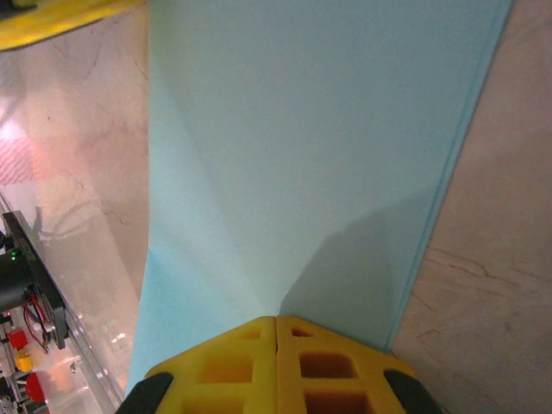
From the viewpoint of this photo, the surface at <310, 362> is 0.071 m away.
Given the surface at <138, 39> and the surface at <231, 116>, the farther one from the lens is the surface at <138, 39>.
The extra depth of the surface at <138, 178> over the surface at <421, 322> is 0.072 m.
